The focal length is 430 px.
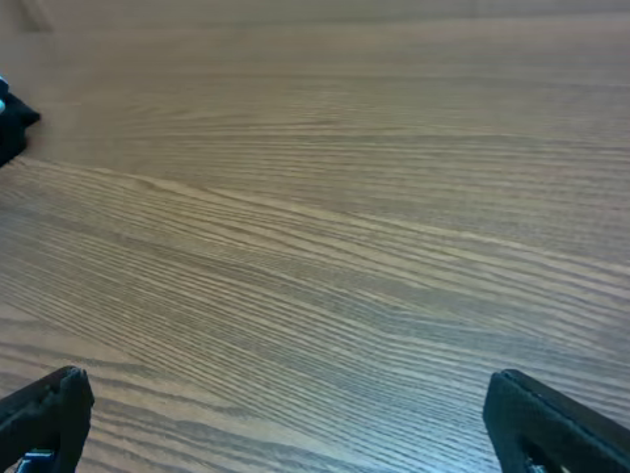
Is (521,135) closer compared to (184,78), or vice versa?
(521,135)

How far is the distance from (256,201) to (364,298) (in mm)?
135

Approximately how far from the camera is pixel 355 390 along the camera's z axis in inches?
9.19

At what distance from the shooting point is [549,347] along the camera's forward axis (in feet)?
0.772

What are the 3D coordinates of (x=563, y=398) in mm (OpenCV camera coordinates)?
(45, 29, 80)

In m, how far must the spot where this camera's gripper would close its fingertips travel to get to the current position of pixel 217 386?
0.169

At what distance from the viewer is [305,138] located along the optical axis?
412 mm

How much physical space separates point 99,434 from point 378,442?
15.7cm

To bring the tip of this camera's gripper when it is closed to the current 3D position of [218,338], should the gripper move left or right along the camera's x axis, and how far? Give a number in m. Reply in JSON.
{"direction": "left", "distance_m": 0.056}

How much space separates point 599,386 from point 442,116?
26.2 cm

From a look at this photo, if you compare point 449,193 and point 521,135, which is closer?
point 449,193

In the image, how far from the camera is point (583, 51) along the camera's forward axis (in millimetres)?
443

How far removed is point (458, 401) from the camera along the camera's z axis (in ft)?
0.730

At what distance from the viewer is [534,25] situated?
1.644ft

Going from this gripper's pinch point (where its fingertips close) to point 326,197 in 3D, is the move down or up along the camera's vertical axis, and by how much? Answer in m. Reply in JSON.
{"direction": "up", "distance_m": 0.066}

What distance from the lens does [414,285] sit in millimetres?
276

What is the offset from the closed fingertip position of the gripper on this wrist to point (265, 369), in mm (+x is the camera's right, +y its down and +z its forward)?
(-23, 44, 155)

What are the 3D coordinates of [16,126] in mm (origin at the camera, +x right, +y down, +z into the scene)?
(-360, -132, 487)

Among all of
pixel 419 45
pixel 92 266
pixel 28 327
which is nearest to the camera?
pixel 28 327

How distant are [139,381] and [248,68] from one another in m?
0.424

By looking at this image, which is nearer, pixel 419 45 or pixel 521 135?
pixel 521 135

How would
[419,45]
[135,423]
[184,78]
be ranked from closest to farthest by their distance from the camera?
1. [135,423]
2. [419,45]
3. [184,78]

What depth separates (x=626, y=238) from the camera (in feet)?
0.909

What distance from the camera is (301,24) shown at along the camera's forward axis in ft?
2.063

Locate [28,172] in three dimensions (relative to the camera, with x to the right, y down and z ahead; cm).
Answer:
(-32.2, -7.1, 45.5)

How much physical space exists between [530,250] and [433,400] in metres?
0.122

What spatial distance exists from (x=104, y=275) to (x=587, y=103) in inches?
16.98
